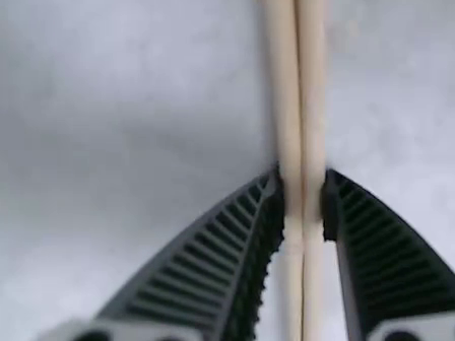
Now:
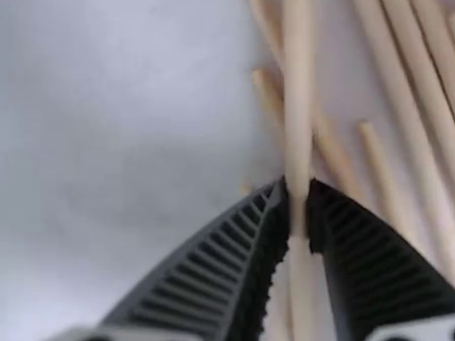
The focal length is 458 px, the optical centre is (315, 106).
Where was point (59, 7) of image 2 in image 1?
out of view
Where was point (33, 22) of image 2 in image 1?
out of view
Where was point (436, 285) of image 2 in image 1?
on the gripper
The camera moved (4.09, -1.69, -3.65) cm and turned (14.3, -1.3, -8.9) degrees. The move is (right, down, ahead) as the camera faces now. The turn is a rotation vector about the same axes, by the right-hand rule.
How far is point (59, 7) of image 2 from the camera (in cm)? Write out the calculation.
In image 1: out of view, so can't triangulate
Depth by eye ≈ 13.5 cm
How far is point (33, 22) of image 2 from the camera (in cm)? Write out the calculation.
In image 1: out of view, so can't triangulate
Depth by eye ≈ 13.7 cm
